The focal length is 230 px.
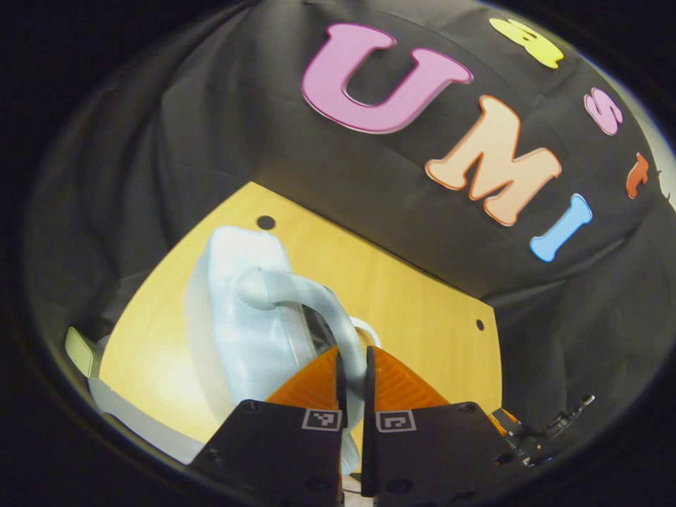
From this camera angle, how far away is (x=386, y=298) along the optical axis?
570 millimetres

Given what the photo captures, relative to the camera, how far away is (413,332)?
20.86 inches

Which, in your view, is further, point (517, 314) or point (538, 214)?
point (517, 314)

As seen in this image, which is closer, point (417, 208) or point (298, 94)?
point (298, 94)

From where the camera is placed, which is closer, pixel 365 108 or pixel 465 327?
pixel 365 108

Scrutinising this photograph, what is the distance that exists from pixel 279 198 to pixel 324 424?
669 millimetres

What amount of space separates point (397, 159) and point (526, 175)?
12.59 inches

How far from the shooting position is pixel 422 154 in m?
0.430

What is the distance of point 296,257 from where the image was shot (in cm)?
53.7

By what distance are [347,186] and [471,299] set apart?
0.654 m

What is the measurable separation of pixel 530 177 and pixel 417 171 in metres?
0.288

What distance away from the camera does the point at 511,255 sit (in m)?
0.572

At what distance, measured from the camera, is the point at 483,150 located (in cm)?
35.9

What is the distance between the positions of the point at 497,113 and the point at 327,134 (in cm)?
37.9

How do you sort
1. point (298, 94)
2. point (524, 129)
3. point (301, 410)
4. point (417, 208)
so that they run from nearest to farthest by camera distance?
point (301, 410), point (524, 129), point (298, 94), point (417, 208)

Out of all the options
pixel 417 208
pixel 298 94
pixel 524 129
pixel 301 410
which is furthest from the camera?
pixel 417 208

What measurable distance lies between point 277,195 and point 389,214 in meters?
0.346

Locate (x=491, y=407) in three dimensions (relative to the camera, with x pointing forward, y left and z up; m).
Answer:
(0.485, -0.537, -0.643)

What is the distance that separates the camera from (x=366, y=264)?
2.046 ft

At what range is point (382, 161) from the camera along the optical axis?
1.578ft

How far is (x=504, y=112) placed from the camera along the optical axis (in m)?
0.262

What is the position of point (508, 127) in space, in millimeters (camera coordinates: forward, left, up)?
(286, -334, 296)

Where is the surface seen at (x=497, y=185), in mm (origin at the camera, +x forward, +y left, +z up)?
(413, -372, 188)
